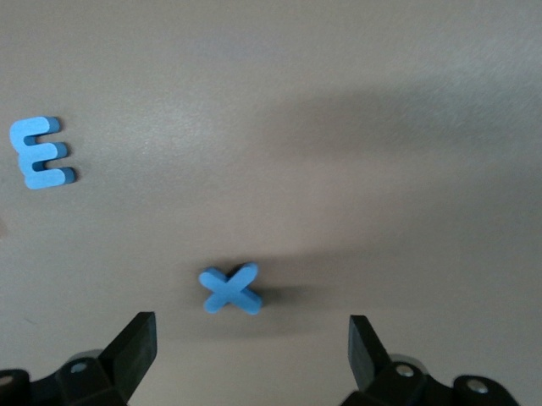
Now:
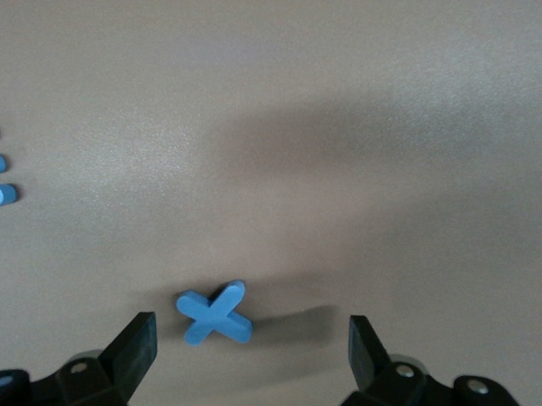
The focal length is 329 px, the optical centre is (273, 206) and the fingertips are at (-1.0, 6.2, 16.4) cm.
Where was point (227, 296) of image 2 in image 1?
[242, 275]
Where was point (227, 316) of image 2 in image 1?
[240, 292]
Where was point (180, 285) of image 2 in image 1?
[204, 262]
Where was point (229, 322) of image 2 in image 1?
[242, 297]
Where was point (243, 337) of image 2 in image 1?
[253, 309]
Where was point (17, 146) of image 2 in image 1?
[77, 136]
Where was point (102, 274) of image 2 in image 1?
[140, 247]
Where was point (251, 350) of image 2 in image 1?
[260, 319]
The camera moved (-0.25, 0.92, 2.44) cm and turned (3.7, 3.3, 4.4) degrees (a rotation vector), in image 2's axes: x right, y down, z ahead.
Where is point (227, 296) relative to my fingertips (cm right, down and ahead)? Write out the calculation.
Match in image 1: (242, 275)
Lens distortion: small
With the camera's turn undone = (242, 275) rotated by (-3.7, -3.3, -4.4) degrees = (228, 301)
Shift in y = 301 − 296 = 5 px, too small to triangulate
Depth ≈ 15.2 cm
Right of the camera = (x − centre x) × depth / focal length = (227 − 273) × 15.2 / 329 = -2.1 cm
Down from the camera = (y − centre y) × depth / focal length = (296 − 206) × 15.2 / 329 = 4.2 cm
From the fingertips = (right, down, depth) − fingertips = (-2.1, 4.2, 15.2) − (-1.0, 6.2, 16.4) = (-1.1, -2.0, -1.2) cm
Between the fingers? no
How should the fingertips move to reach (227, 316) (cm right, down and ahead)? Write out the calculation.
Match in image 1: (240, 292)
Lens distortion: small
With the camera's turn undone = (240, 292) rotated by (-3.7, -3.3, -4.4) degrees = (228, 319)
Shift in y = 319 − 316 = 3 px, too small to triangulate
Depth ≈ 15.3 cm
Right of the camera = (x − centre x) × depth / focal length = (227 − 273) × 15.3 / 329 = -2.1 cm
Down from the camera = (y − centre y) × depth / focal length = (316 − 206) × 15.3 / 329 = 5.1 cm
From the fingertips = (right, down, depth) − fingertips = (-2.1, 5.1, 15.3) − (-1.0, 6.2, 16.4) = (-1.1, -1.1, -1.1) cm
Between the fingers? maybe
